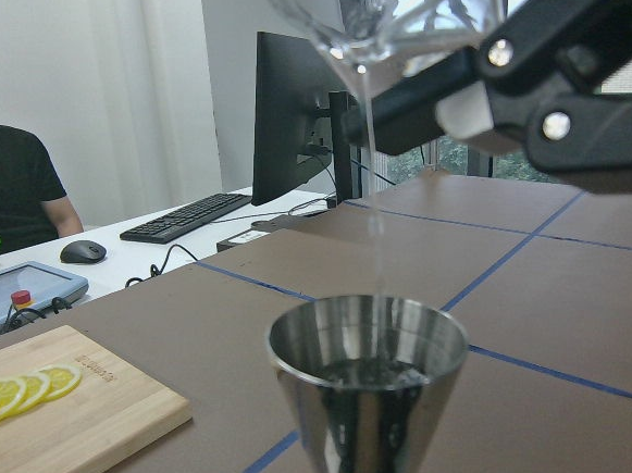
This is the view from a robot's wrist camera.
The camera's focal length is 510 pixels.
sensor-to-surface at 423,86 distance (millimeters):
111
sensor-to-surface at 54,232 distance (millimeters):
1619
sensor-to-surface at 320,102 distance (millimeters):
1178
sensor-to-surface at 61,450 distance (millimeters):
378
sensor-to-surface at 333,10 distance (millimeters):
118
